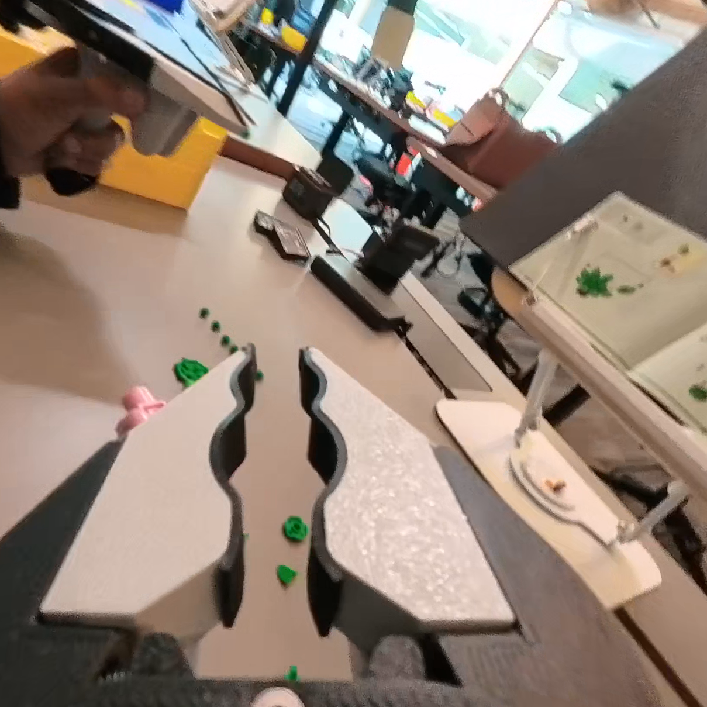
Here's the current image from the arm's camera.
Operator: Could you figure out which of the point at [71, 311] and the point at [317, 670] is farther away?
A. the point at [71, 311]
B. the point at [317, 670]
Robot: A
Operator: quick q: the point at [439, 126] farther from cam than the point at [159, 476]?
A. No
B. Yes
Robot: B
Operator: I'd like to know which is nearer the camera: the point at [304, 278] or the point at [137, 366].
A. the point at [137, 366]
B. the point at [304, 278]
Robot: A
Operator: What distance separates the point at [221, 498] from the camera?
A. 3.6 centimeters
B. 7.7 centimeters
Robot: B
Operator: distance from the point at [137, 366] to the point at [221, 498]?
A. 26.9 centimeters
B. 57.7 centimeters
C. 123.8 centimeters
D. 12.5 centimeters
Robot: A
